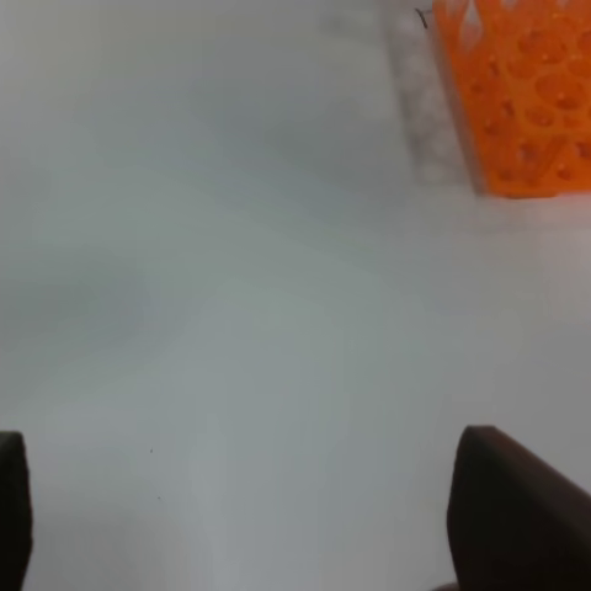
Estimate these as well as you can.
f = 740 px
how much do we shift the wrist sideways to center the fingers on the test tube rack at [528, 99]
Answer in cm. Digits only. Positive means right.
+16.2
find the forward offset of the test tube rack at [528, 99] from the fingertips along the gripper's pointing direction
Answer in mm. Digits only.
310
